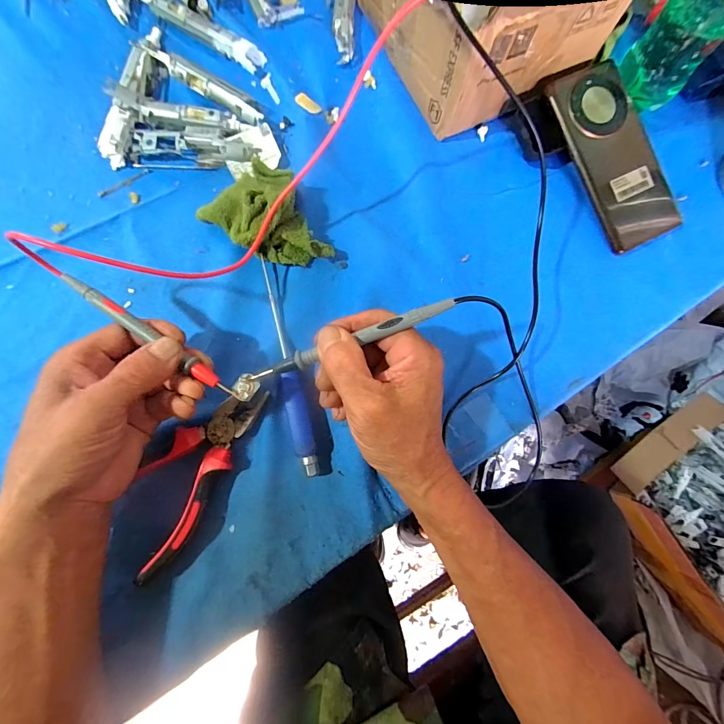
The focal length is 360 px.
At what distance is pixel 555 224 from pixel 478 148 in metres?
0.105

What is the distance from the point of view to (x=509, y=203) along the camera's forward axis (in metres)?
0.340

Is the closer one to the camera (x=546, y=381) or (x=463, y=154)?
(x=546, y=381)

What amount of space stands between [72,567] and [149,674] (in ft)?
0.356

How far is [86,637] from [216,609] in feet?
0.257

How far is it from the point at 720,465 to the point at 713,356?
21.9cm

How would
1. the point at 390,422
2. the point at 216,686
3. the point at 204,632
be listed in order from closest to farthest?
the point at 390,422 → the point at 204,632 → the point at 216,686

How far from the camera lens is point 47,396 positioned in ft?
0.714

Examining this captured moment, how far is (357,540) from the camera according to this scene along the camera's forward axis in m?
0.281

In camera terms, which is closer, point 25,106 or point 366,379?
point 366,379

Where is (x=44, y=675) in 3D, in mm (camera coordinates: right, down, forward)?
(-184, 182, 211)

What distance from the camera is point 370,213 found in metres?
0.339

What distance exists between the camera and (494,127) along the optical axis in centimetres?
35.7

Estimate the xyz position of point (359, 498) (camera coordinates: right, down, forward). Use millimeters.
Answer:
(-2, 108, 287)

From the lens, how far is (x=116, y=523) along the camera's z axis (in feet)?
0.923

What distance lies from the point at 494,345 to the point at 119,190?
1.210 feet

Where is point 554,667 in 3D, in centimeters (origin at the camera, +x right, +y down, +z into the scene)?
(11.6, 18.5, 22.0)

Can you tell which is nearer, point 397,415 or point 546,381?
point 397,415

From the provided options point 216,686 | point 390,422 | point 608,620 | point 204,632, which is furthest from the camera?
point 216,686

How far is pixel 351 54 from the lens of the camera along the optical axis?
14.29 inches

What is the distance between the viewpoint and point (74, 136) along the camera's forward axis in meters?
0.348

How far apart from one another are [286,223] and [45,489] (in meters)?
0.245

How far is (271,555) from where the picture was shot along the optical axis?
276mm
